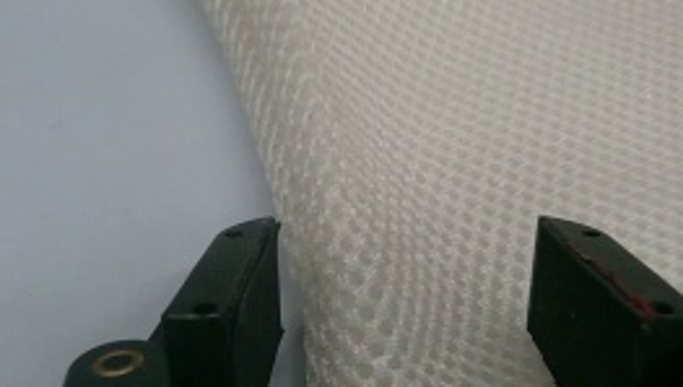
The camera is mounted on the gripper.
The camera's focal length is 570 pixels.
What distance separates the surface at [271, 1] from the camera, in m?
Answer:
The surface at [271, 1] sits about 0.146 m away.
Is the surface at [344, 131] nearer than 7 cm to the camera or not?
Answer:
nope
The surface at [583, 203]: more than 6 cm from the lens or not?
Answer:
yep
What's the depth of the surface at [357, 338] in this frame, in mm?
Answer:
Depth: 93 mm.
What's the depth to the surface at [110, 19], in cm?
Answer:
Its depth is about 16.6 cm.
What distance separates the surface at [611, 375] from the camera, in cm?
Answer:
Estimated at 7.2 cm.
